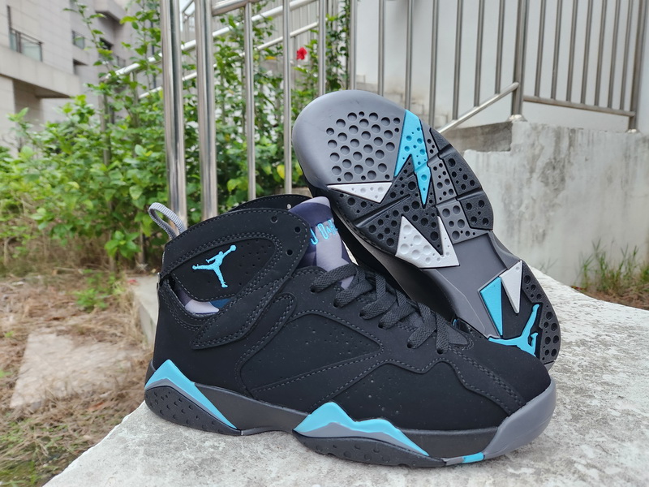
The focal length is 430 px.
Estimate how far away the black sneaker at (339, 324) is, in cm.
30.7
